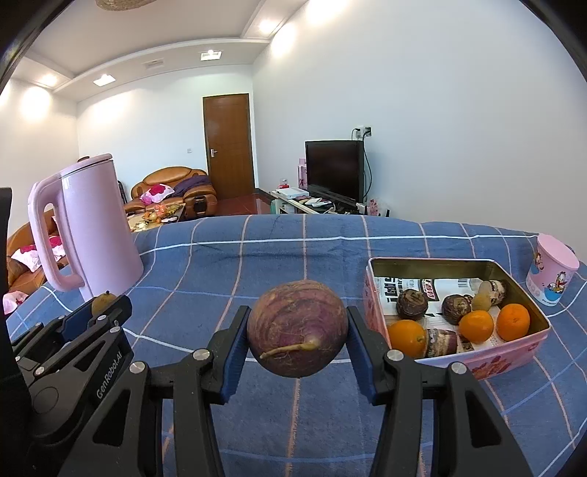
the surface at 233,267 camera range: 0.314 metres.
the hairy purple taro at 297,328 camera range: 0.085 metres.
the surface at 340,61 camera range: 1.370 metres.
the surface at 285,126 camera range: 2.629 metres.
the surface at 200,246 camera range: 0.334 metres.
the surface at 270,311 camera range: 0.091 metres.
